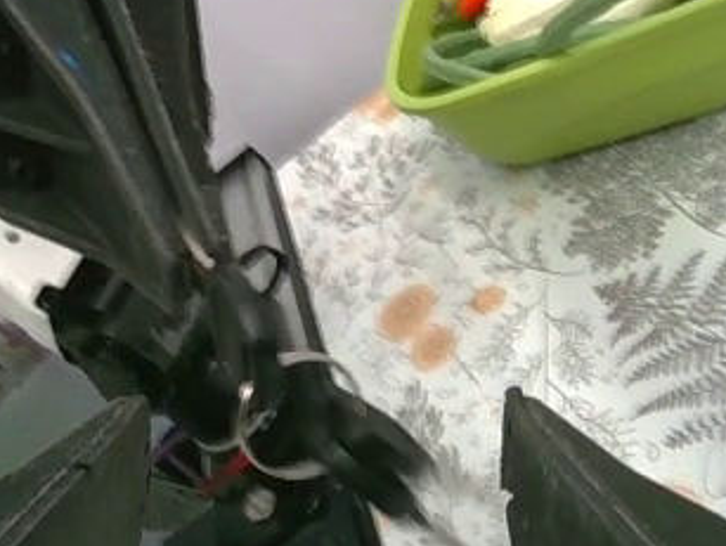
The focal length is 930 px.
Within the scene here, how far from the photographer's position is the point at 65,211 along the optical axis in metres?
0.208

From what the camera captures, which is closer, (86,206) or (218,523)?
(86,206)

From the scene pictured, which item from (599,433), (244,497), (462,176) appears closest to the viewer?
(599,433)

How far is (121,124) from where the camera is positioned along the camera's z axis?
0.173m

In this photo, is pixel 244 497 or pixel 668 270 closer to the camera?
pixel 668 270

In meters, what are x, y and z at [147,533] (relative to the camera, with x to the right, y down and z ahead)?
(-0.131, 0.158, 0.557)

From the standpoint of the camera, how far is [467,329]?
0.496 metres

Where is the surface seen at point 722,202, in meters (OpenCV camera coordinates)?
(0.170, -0.033, 0.445)

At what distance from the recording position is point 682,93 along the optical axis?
1.533 ft

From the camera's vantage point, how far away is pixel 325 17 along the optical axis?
29.70 inches

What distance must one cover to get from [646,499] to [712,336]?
1.057 feet

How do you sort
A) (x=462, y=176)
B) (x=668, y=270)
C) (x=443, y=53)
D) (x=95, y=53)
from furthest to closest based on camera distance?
(x=462, y=176) > (x=443, y=53) > (x=668, y=270) > (x=95, y=53)

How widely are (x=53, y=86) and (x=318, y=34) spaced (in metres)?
0.589

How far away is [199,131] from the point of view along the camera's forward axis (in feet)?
0.581

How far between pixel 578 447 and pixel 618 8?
363 mm

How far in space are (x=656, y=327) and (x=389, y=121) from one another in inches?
12.85

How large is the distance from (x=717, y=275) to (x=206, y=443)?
28.5 cm

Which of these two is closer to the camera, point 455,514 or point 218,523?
point 455,514

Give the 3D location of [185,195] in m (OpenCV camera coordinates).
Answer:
(-0.033, -0.014, 0.173)

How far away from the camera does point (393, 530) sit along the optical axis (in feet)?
1.435

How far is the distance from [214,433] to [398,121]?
0.929 ft

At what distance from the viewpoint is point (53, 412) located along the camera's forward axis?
73.4 centimetres

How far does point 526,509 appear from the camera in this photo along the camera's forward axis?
13.1cm
